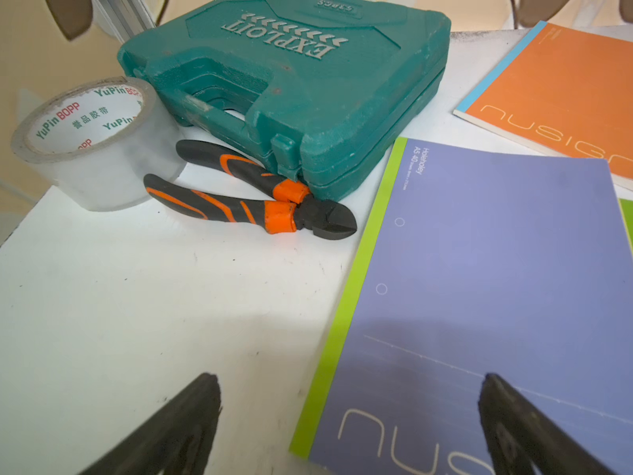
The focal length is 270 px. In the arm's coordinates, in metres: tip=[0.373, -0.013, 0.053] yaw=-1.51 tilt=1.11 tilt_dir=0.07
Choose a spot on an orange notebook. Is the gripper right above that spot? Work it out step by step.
Orange notebook: pixel (581, 94)
Going straight down, the gripper lands at: (352, 401)
Gap right in the image ≈ 0.214 m
Gap up in the image ≈ 0.226 m
Image right, in the arm's axes = (cos(yaw), sin(yaw)) = (cos(-1.51), sin(-1.51)) = (0.061, -0.998)
Image up, in the arm's axes = (-sin(yaw), cos(yaw)) = (0.998, 0.061)
Move = gap right · image right + gap up · image up = 0.214 · (0.061, -0.998) + 0.226 · (0.998, 0.061) = (0.239, -0.200) m
Target = tip + move = (0.373, -0.013) + (0.239, -0.200) = (0.612, -0.213) m
Length of the move = √(0.239² + (-0.200)²) = 0.312 m
Lined up (within 0.02 m)? 0.312 ≥ 0.02, so no
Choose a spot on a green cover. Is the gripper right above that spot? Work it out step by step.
Green cover: pixel (304, 434)
Going straight down, the gripper lands at: (352, 401)
Gap right in the image ≈ -0.023 m
Gap up in the image ≈ -0.013 m
Image right, in the arm's axes = (cos(yaw), sin(yaw)) = (cos(-1.51), sin(-1.51)) = (0.061, -0.998)
Image up, in the arm's axes = (-sin(yaw), cos(yaw)) = (0.998, 0.061)
Move = gap right · image right + gap up · image up = -0.023 · (0.061, -0.998) + (-0.013) · (0.998, 0.061) = (-0.014, 0.022) m
Target = tip + move = (0.373, -0.013) + (-0.014, 0.022) = (0.359, 0.009) m
Length of the move = √((-0.014)² + 0.022²) = 0.026 m
Lined up (within 0.02 m)? 0.026 ≥ 0.02, so no
